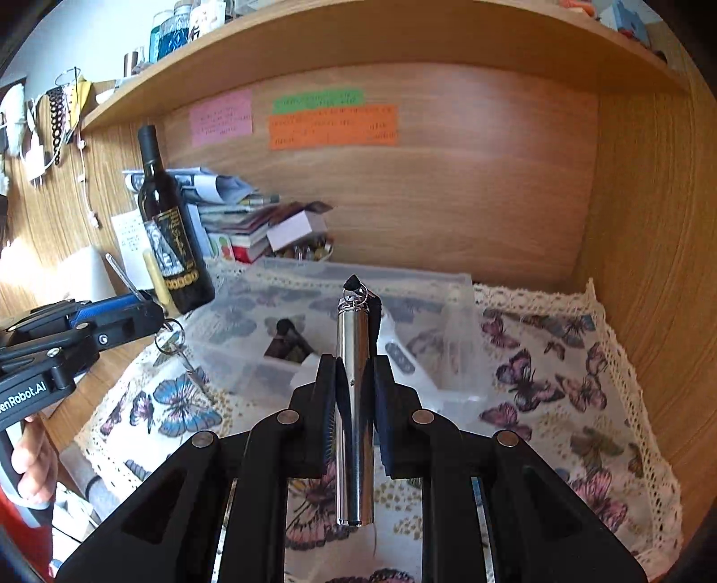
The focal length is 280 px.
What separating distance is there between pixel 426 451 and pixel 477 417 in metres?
0.18

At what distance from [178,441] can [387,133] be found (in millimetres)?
450

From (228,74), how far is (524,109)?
1.319ft

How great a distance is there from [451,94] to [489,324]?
31.3 centimetres

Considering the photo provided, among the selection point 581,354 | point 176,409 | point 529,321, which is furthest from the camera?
point 529,321

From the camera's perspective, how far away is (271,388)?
0.813 ft

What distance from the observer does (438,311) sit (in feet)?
1.13

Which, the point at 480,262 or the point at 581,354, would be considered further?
the point at 480,262

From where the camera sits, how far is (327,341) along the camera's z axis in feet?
1.02

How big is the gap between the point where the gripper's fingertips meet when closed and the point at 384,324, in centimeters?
15.4

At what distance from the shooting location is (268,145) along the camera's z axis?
39.3cm

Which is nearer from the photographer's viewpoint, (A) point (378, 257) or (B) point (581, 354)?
(B) point (581, 354)

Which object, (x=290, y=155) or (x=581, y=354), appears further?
(x=290, y=155)

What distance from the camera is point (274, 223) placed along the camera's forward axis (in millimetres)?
382

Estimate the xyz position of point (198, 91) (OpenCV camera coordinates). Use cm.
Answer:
(-23.9, -32.2, 29.4)

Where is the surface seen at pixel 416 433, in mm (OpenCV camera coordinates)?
(19, 40, 73)

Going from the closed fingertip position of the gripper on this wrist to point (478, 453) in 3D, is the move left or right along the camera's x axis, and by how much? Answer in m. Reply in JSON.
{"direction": "right", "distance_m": 0.036}

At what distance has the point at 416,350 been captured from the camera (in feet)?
0.96

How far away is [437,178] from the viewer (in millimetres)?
359

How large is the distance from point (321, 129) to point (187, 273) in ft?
0.95

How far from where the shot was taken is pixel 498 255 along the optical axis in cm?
39.2

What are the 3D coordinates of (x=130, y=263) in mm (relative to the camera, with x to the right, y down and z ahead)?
(-397, -62, 379)

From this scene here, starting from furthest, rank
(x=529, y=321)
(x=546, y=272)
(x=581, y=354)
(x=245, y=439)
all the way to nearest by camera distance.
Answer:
(x=546, y=272)
(x=529, y=321)
(x=581, y=354)
(x=245, y=439)

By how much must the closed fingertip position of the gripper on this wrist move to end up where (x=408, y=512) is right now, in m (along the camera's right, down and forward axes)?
(0.040, 0.119, 0.023)

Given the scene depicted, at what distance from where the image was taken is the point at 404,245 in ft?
1.41

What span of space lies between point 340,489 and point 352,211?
1.297 ft

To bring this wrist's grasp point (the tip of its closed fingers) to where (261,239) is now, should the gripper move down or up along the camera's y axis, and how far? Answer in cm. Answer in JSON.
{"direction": "up", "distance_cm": 12.4}
